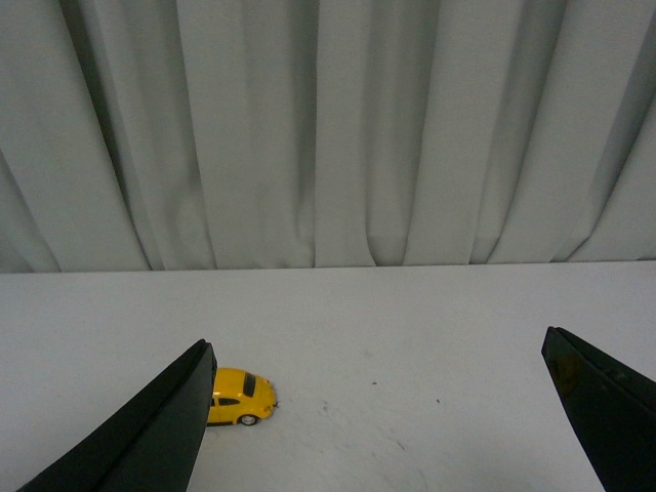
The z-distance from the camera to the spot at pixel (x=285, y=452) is 35 centimetres.
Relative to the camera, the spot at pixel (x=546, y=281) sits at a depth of 56 centimetres.
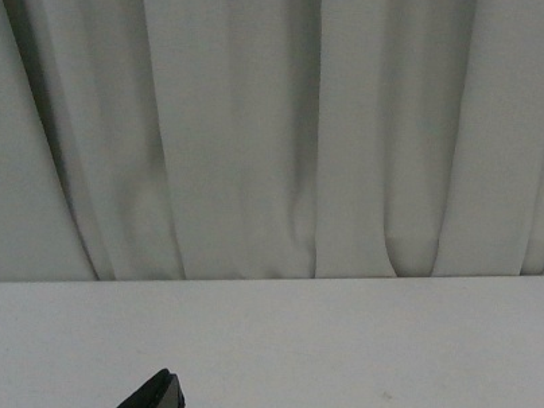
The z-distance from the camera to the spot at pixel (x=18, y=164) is 53 centimetres.
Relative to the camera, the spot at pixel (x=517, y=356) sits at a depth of 45 centimetres.
